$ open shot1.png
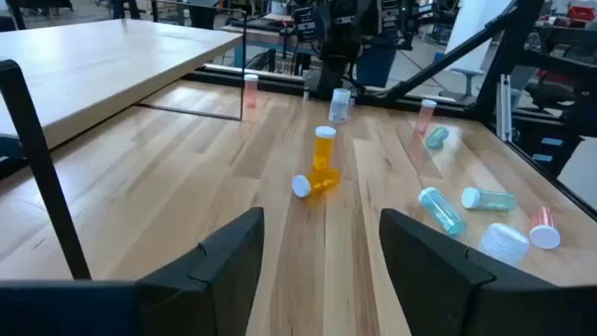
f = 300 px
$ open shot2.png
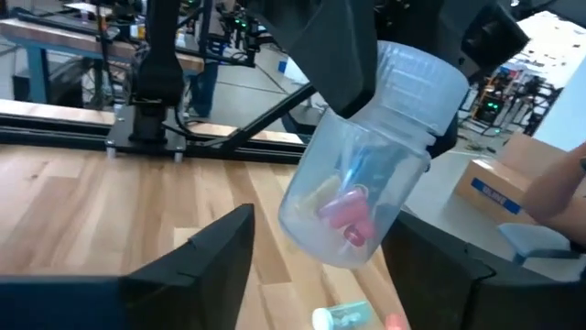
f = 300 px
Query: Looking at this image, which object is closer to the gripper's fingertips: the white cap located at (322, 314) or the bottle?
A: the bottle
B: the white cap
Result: A
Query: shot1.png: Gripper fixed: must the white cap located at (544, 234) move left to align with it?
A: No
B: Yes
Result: B
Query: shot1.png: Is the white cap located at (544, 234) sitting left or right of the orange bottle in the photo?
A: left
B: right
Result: B
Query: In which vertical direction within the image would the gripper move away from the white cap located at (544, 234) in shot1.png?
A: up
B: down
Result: A
